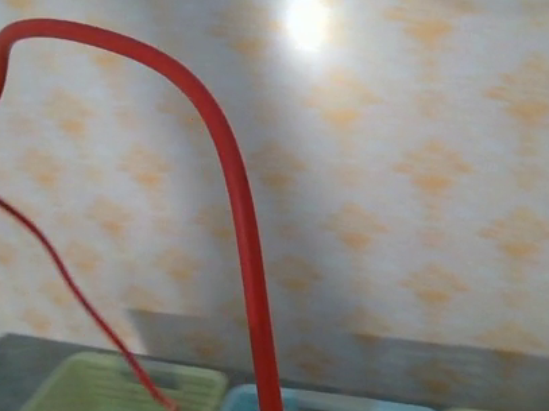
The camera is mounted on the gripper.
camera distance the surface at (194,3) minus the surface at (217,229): -12.0 cm
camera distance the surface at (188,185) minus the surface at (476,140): 12.7 cm
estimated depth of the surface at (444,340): 52.2 cm
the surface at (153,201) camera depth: 56.6 cm
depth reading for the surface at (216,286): 60.0 cm
